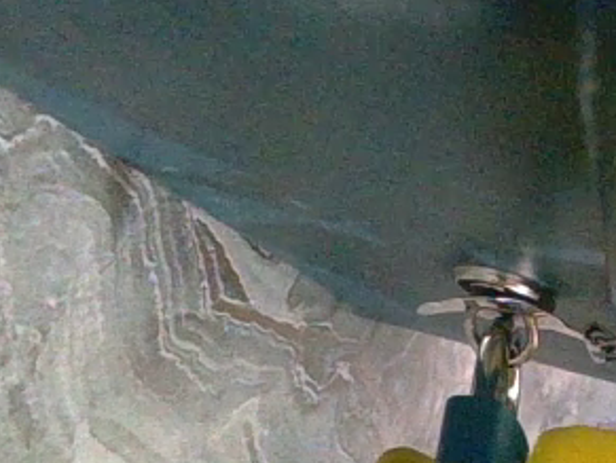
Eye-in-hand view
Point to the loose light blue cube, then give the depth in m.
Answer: no loose light blue cube in this image
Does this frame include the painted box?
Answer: yes
